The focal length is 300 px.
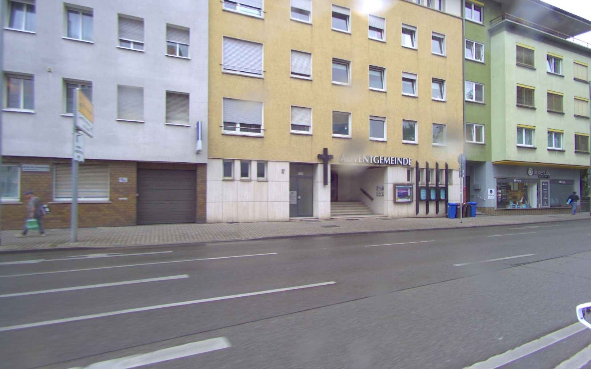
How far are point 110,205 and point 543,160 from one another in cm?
2888

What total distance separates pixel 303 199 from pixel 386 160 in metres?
5.74

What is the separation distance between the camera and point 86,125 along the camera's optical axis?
10.7 meters

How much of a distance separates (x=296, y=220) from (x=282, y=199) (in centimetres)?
131

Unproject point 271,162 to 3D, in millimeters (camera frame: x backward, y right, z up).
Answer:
(-15653, -1331, 1200)

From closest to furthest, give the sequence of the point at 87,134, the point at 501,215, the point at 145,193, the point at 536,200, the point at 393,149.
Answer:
1. the point at 87,134
2. the point at 145,193
3. the point at 393,149
4. the point at 501,215
5. the point at 536,200

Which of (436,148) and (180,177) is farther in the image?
(436,148)

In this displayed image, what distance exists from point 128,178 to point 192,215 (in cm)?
311

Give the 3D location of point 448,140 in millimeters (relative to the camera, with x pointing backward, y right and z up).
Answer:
(-20482, 10151, 3013)

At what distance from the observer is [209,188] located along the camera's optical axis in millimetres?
14428

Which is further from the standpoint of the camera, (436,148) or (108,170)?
(436,148)

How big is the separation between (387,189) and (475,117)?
929cm

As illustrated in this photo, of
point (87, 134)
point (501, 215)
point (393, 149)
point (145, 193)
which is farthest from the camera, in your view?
point (501, 215)

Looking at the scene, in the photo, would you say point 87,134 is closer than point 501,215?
Yes

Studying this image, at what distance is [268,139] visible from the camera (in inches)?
613

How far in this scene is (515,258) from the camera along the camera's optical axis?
22.3 feet

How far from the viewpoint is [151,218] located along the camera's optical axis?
13.8 m

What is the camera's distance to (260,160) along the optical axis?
1566 cm

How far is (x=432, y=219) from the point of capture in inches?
667

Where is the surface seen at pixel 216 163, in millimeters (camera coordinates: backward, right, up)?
(-14572, -3900, 1068)

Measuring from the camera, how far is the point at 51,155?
12.0 metres

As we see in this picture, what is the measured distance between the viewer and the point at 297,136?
1620 cm

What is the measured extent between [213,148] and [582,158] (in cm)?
2983
